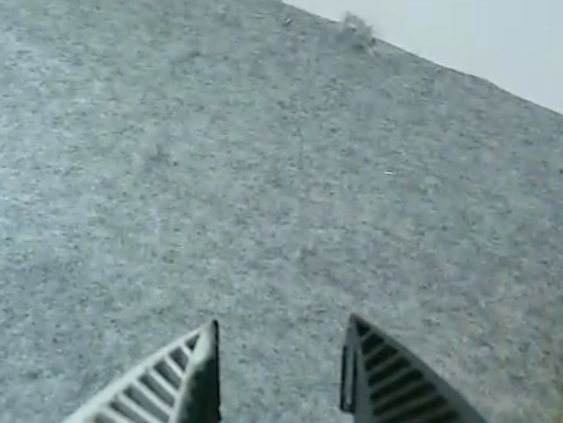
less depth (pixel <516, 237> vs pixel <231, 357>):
Pixel <231, 357>
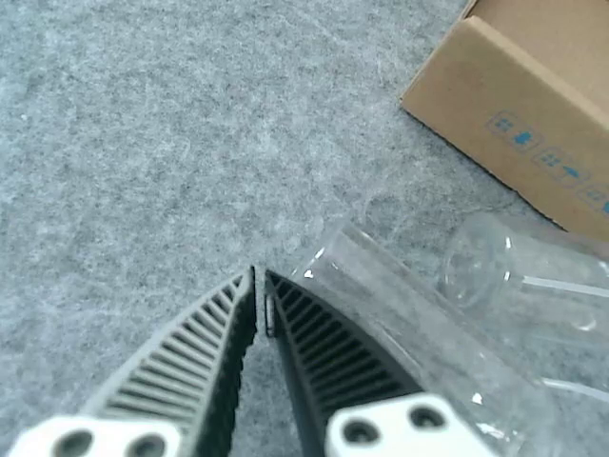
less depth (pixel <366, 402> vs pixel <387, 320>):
Pixel <366, 402>
